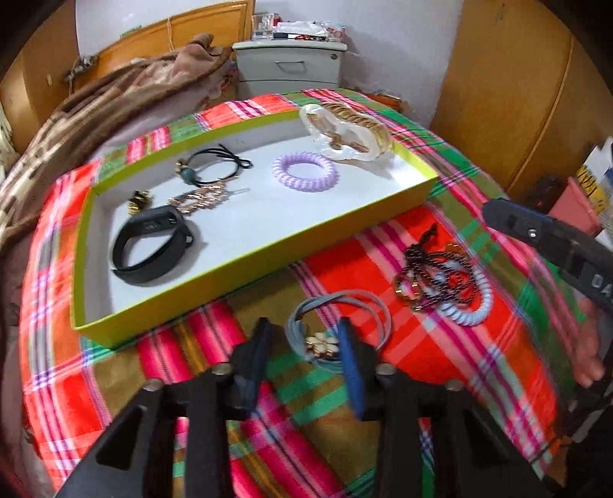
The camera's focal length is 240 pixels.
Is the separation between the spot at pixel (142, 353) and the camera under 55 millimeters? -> Nope.
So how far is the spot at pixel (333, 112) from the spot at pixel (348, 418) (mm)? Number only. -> 229
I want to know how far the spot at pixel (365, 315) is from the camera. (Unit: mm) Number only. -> 132
